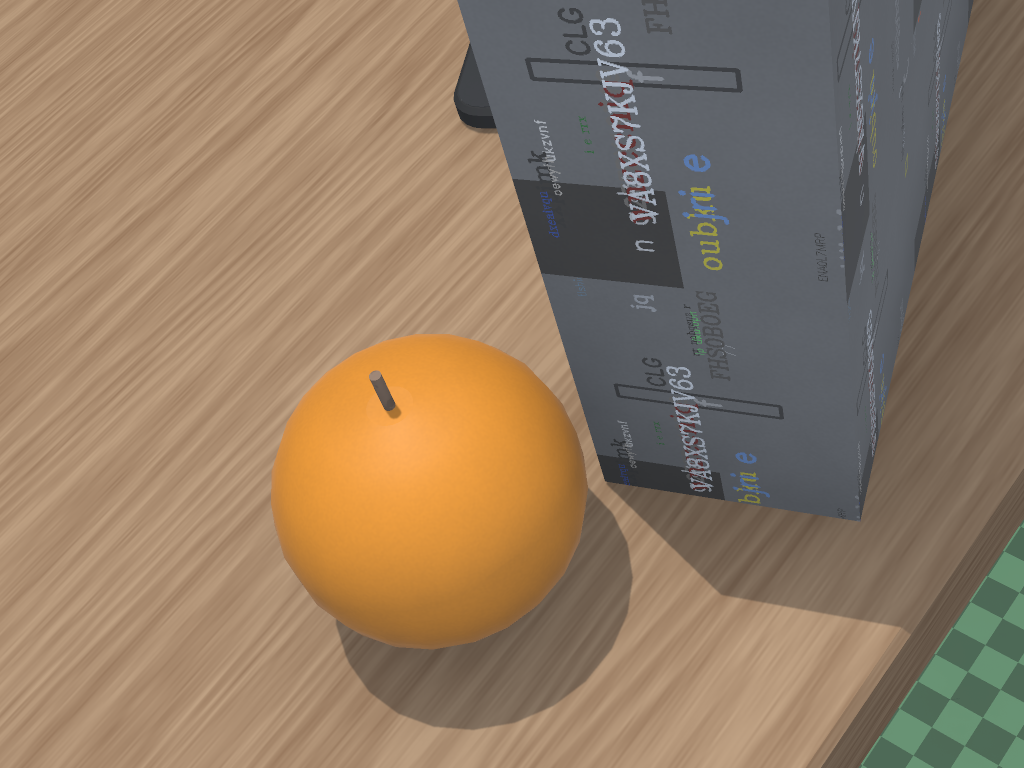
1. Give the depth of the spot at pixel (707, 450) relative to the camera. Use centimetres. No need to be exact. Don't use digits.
Thirty-two centimetres.
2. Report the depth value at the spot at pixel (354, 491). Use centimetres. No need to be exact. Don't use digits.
Twenty-nine centimetres.
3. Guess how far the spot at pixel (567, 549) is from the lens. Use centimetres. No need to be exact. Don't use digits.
Thirty-one centimetres.
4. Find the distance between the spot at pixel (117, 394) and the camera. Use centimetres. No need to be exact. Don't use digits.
Forty centimetres.
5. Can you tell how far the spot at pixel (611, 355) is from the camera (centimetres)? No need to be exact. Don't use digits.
Thirty centimetres.
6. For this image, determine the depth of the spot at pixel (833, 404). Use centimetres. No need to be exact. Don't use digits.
Twenty-nine centimetres.
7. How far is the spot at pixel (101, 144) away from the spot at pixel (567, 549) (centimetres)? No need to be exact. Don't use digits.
Twenty-four centimetres.
